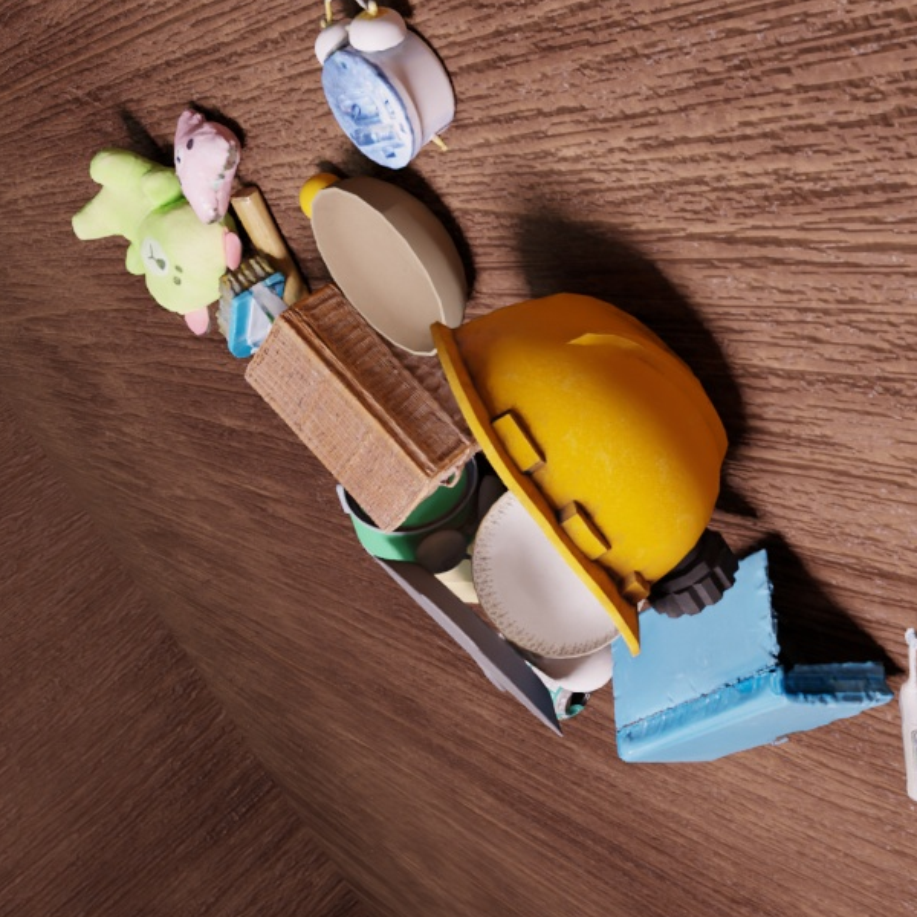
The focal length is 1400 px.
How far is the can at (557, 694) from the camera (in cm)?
138.9
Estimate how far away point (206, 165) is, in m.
1.231
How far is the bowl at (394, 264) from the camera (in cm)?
107.5
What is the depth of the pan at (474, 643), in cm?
122.1
